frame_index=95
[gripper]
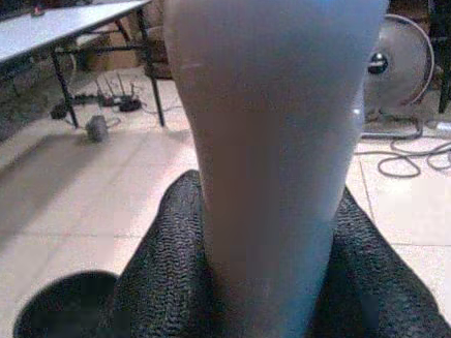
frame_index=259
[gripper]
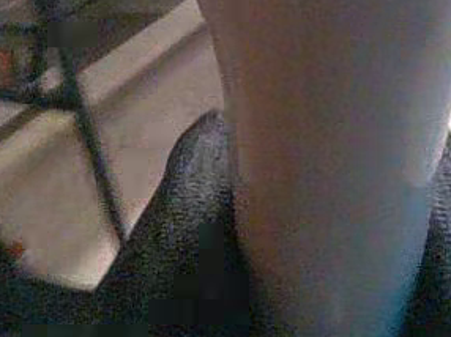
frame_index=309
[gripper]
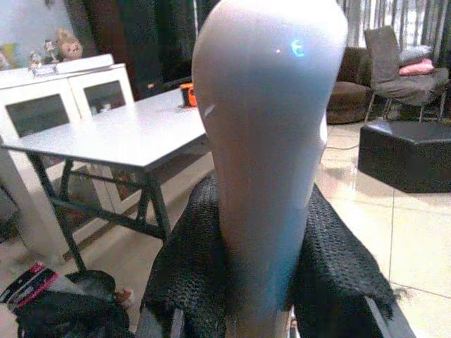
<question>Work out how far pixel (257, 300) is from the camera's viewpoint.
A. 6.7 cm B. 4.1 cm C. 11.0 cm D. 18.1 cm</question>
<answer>A. 6.7 cm</answer>
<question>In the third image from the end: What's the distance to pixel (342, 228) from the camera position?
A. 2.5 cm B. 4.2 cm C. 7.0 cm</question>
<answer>C. 7.0 cm</answer>
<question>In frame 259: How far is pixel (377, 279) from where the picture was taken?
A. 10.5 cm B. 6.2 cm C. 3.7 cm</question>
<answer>B. 6.2 cm</answer>
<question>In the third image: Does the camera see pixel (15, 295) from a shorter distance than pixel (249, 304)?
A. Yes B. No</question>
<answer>B. No</answer>
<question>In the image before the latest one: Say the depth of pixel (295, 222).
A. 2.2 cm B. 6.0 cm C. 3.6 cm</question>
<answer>B. 6.0 cm</answer>
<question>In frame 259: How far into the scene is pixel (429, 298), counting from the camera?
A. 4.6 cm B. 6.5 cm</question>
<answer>B. 6.5 cm</answer>
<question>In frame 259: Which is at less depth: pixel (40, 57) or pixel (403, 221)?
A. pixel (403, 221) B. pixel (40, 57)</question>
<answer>A. pixel (403, 221)</answer>
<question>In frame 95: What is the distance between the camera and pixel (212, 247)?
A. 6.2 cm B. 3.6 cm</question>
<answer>A. 6.2 cm</answer>
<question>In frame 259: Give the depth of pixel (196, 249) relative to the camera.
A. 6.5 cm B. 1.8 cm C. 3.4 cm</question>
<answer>A. 6.5 cm</answer>
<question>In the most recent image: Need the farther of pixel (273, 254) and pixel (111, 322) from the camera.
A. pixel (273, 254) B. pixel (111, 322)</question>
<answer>B. pixel (111, 322)</answer>
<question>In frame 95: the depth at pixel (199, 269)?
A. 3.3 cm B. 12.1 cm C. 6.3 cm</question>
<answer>C. 6.3 cm</answer>
